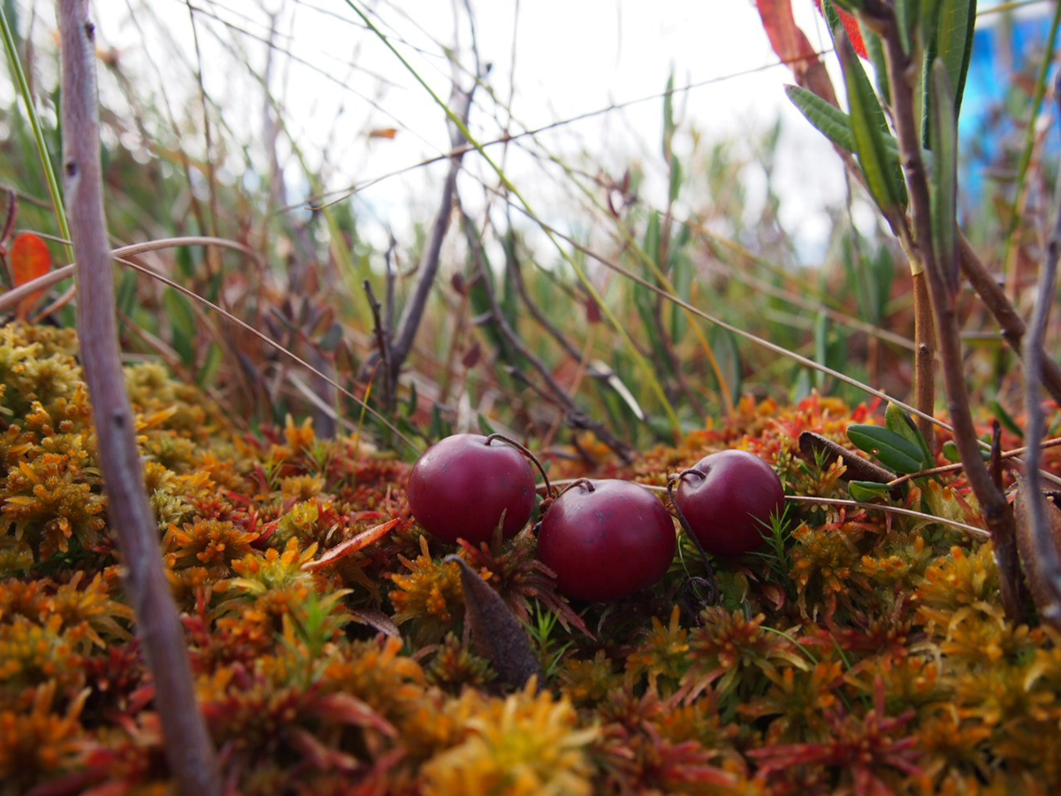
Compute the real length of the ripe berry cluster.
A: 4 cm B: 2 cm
A
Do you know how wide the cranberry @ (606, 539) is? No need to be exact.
1 cm
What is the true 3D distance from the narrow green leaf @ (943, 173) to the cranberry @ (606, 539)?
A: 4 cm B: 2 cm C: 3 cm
A
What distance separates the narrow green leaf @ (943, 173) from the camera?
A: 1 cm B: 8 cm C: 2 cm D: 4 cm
B
